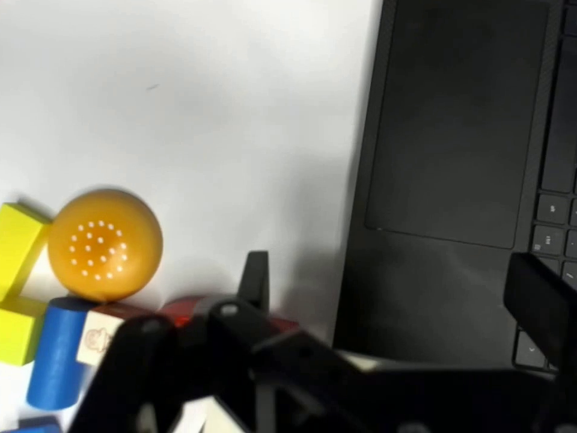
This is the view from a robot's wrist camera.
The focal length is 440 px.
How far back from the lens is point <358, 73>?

0.275 m.

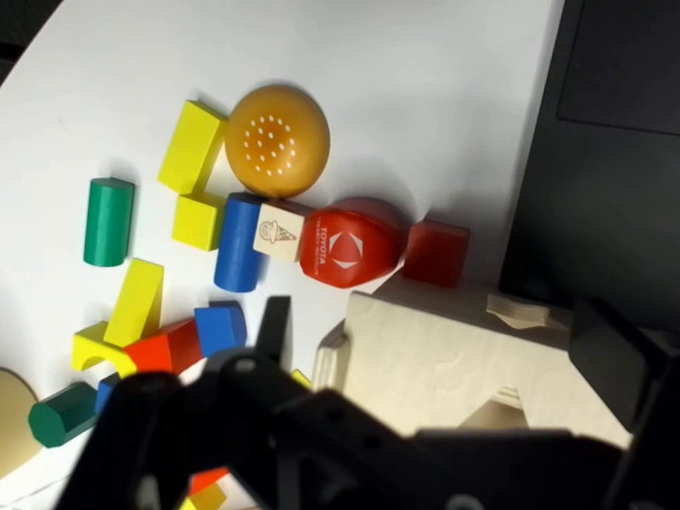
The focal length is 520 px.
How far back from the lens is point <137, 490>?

0.080 m.

